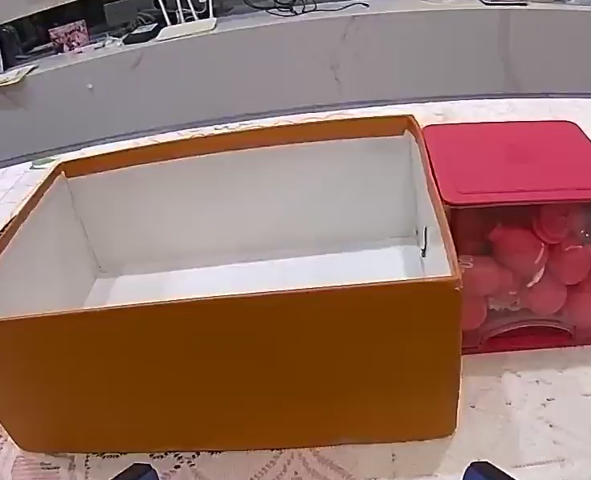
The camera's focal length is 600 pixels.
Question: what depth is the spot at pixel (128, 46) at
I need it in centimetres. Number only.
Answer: 202.7

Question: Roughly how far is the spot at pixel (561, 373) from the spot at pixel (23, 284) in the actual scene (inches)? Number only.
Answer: 15.9

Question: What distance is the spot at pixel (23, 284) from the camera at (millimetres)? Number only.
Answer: 430

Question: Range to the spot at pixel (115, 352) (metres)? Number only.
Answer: 0.340

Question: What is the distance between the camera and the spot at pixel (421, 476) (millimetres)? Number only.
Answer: 341

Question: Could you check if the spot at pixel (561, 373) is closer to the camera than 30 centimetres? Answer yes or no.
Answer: no

